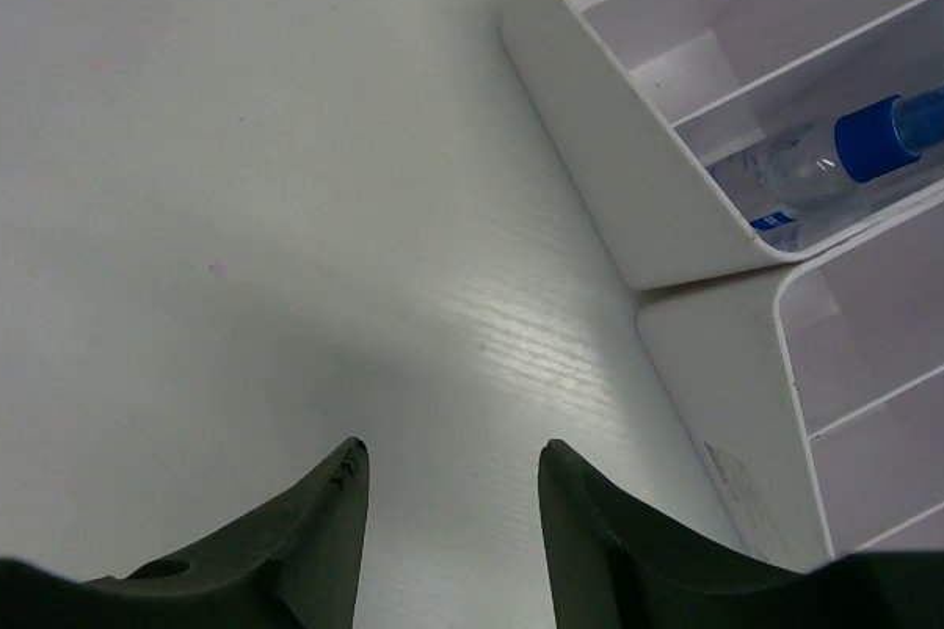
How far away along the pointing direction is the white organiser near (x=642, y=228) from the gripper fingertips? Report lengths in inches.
Roughly 4.2 in.
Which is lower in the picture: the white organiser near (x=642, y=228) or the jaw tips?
In the picture, the jaw tips appear lower than the white organiser near (x=642, y=228).
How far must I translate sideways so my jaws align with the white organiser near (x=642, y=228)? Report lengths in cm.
Should be 7.1 cm right.
